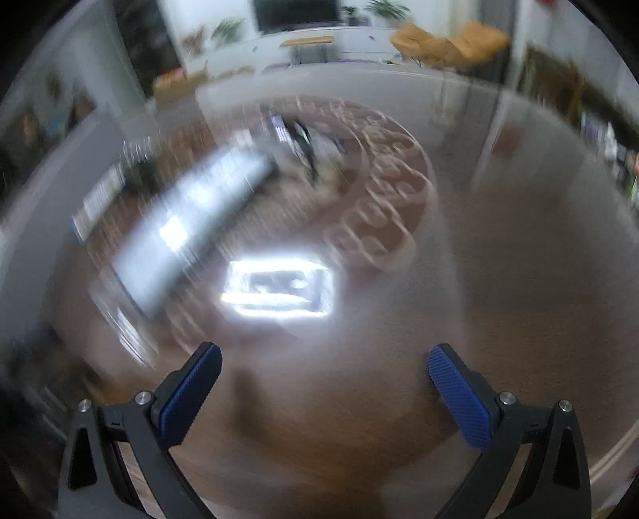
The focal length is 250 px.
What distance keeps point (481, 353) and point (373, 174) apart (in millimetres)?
143

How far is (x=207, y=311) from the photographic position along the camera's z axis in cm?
13.9

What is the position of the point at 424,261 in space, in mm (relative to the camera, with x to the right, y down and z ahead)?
(61, -9, 138)

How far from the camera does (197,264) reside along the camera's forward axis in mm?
154

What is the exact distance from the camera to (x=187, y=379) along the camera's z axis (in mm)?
76

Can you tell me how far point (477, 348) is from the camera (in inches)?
4.42

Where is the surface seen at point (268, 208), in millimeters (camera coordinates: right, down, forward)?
(-38, -49, 169)

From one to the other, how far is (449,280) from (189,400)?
5.62 inches

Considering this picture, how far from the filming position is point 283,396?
112 mm

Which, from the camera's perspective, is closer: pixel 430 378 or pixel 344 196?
pixel 430 378

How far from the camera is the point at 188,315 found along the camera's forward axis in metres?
0.140

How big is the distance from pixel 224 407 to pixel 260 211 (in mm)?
130

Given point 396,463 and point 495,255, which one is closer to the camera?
point 396,463

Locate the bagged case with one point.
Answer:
(192, 224)

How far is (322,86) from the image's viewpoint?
0.288 meters

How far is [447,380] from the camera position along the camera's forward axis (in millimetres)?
88

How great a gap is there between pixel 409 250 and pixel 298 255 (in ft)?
0.220
